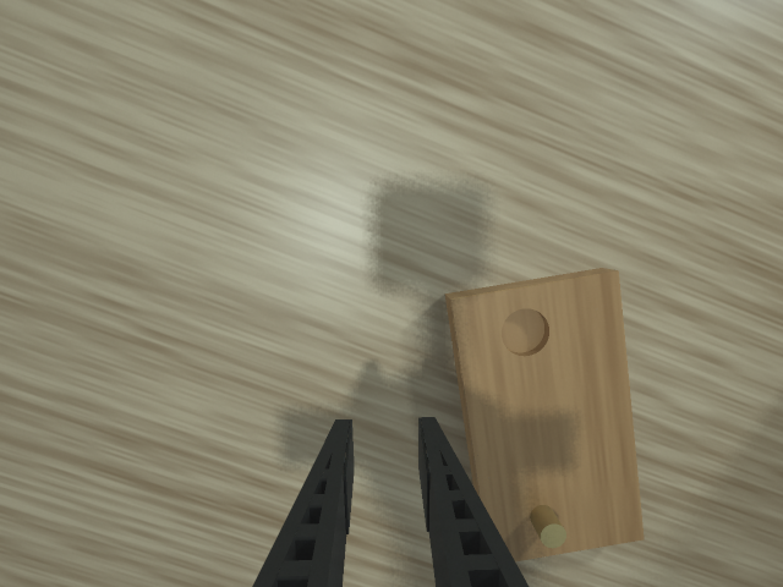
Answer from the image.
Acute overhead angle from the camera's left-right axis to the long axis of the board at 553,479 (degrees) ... 81
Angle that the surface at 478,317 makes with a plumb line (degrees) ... 90
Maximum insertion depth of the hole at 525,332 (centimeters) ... 0.6
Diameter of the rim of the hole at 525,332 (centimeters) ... 2.1
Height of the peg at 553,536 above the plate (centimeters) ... 1.4
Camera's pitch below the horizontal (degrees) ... 82
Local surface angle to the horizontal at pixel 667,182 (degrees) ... 0
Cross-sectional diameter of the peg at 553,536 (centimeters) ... 1.1
